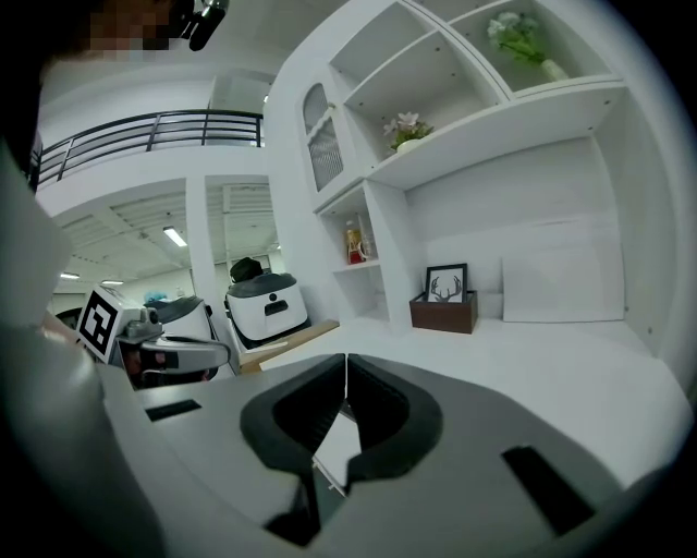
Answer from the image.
The spot at pixel (258, 143) is at a depth of 186 cm.
Of the two, the spot at pixel (198, 293) and the spot at pixel (400, 238), the one nearest the camera is the spot at pixel (400, 238).
In camera coordinates, the spot at pixel (277, 249) has a depth of 420 cm.
The spot at pixel (283, 223) and the spot at pixel (352, 185) differ in depth, and the closer of them is the spot at pixel (352, 185).
The spot at pixel (375, 233) is at a depth of 47 cm.
A string stretched from the spot at pixel (277, 249) to the spot at pixel (198, 293) would measure 309 cm.
